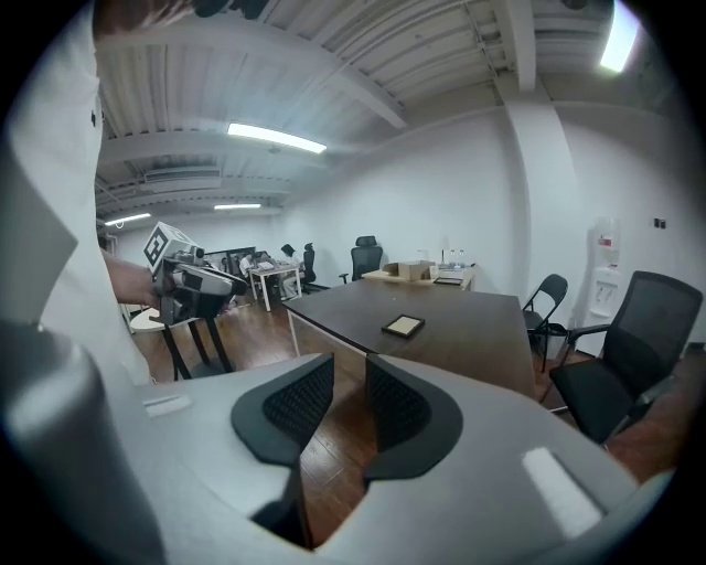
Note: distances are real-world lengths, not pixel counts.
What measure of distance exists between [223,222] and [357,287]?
4.38 meters

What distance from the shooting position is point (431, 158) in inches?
62.71

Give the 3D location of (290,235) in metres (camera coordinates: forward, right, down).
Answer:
(3.932, -1.571, -1.104)

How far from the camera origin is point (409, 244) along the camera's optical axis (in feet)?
6.73

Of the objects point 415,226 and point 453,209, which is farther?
point 415,226

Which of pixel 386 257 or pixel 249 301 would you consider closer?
pixel 386 257

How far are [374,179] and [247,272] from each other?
3.34 m

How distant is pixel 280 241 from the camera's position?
435.8 cm

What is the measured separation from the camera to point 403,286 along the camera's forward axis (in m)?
1.10

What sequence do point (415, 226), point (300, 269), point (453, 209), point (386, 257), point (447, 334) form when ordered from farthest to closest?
point (300, 269) > point (386, 257) > point (415, 226) > point (453, 209) > point (447, 334)

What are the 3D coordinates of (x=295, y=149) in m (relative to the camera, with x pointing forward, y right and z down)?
(2.156, -0.925, -2.050)

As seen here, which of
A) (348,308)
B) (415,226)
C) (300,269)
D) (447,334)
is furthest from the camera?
(300,269)

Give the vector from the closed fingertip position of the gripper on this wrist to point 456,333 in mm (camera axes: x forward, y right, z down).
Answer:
(394, 351, 128)

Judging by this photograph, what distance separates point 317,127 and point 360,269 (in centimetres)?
208.6

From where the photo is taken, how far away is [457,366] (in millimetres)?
363

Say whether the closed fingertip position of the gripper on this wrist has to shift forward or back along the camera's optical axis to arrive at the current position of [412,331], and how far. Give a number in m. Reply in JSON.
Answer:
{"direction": "forward", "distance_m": 0.430}

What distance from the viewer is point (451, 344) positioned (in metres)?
0.45

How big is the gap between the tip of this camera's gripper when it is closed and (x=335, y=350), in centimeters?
150.6

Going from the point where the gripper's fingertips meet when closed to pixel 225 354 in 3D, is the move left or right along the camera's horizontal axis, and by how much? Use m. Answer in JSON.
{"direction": "left", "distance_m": 1.023}

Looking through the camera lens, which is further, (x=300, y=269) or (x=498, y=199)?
(x=300, y=269)

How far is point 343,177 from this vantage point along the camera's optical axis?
2515 millimetres

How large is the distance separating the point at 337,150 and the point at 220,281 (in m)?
3.07

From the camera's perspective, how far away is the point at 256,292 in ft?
10.25

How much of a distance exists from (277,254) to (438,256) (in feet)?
14.21

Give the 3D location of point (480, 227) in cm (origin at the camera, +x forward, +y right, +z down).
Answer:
(146.8, 132.1, -54.7)

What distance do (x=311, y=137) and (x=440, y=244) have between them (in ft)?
7.63

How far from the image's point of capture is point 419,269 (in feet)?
4.01
